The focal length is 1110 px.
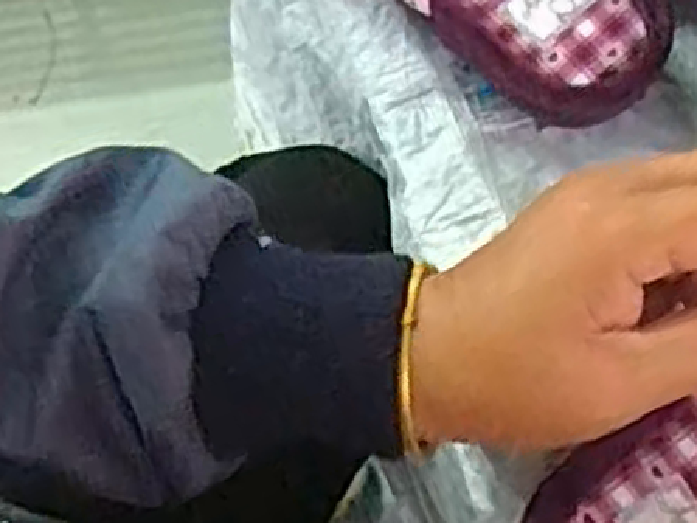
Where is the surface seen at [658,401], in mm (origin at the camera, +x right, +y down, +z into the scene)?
(90, 40, 322)

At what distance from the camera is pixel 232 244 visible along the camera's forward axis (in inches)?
14.01

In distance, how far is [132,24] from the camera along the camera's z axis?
109.1cm

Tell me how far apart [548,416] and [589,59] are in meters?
0.15

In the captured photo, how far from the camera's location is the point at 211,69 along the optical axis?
1.09 meters

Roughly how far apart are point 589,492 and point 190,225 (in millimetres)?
150

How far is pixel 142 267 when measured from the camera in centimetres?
33.2

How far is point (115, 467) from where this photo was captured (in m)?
0.35

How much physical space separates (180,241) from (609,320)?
128mm

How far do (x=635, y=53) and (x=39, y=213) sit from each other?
0.22 m

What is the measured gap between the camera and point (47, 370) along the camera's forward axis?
1.073ft

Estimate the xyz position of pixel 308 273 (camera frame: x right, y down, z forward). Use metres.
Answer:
(-0.012, 0.003, 0.353)

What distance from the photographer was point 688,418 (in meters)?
0.36

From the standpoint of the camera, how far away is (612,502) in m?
0.35

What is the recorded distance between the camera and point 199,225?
34.6 centimetres

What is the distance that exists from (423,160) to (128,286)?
155 millimetres

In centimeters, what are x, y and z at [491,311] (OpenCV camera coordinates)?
(4.1, 1.4, 32.3)
